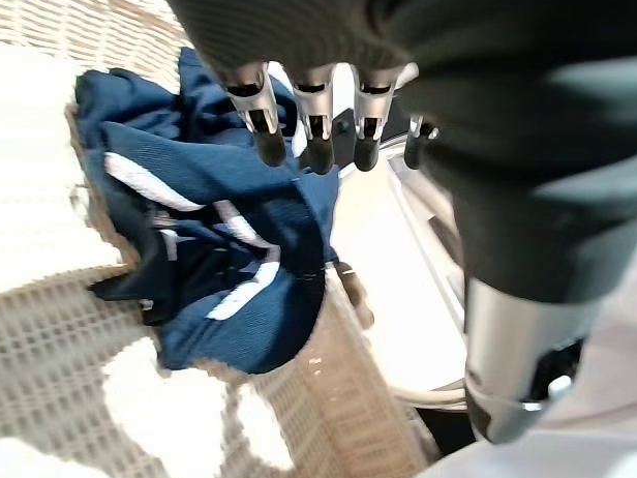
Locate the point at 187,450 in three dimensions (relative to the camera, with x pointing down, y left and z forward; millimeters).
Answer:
(121, 75, 180)

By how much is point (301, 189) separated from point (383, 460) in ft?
0.734

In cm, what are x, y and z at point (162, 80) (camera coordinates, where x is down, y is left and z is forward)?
(-14.4, 14.1, 30.4)

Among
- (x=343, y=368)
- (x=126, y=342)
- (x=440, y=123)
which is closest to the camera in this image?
(x=440, y=123)

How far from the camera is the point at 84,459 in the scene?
145 millimetres

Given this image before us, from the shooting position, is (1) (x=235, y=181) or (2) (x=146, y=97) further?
(2) (x=146, y=97)

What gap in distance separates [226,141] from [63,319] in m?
0.146

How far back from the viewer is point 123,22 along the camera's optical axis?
254mm

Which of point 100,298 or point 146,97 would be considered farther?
point 146,97

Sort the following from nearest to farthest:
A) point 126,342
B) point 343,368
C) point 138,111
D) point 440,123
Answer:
point 440,123
point 126,342
point 138,111
point 343,368

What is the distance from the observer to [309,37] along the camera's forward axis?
2.64 inches

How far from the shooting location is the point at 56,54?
0.237m

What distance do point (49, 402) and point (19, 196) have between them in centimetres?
11.1

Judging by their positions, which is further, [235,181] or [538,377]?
[235,181]

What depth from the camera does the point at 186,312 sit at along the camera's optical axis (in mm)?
193

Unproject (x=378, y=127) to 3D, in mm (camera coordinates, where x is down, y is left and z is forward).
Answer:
(-50, -28, 148)

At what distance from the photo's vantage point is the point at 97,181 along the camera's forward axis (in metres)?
0.191

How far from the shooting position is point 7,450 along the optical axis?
12.8 cm

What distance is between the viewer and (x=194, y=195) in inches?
7.43

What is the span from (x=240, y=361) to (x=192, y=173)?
119 millimetres

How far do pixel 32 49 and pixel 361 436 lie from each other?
0.372 m

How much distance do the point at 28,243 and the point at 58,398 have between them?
81 mm

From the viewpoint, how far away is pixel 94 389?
161 millimetres
